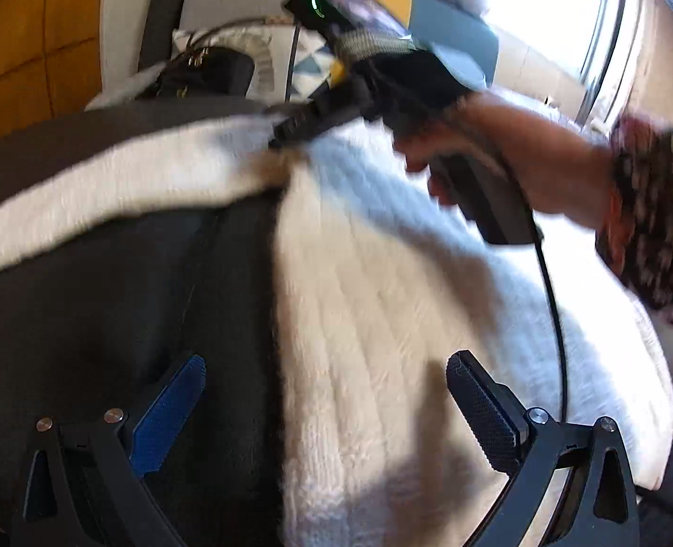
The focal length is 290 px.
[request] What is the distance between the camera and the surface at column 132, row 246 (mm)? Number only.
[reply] 149
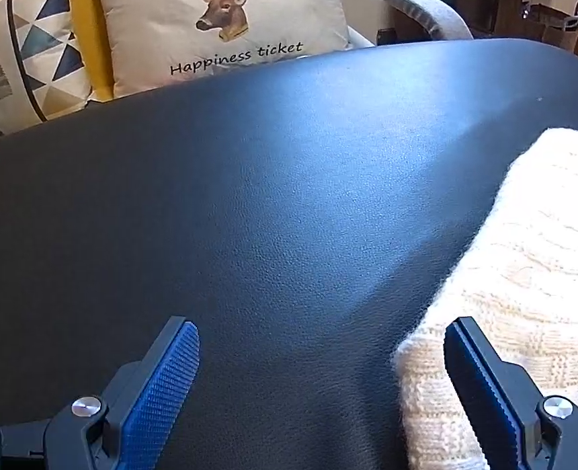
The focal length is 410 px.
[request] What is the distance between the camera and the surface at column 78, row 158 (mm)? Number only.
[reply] 359
